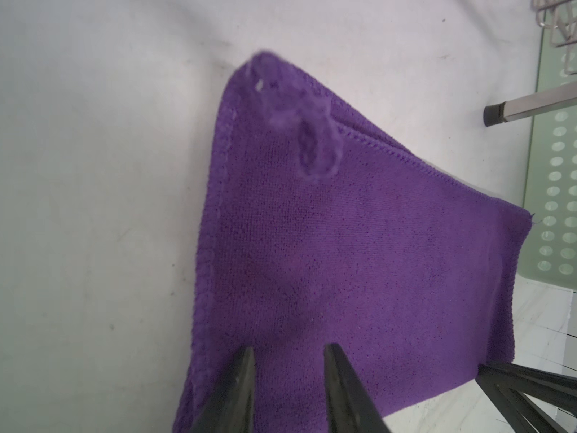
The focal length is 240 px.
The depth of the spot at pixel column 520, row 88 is 257 millimeters.
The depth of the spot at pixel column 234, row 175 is 85 millimeters.
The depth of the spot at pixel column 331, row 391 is 80 millimeters.
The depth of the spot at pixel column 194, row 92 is 79 millimeters.
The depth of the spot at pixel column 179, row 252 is 80 millimeters.
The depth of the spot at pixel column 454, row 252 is 175 millimeters.
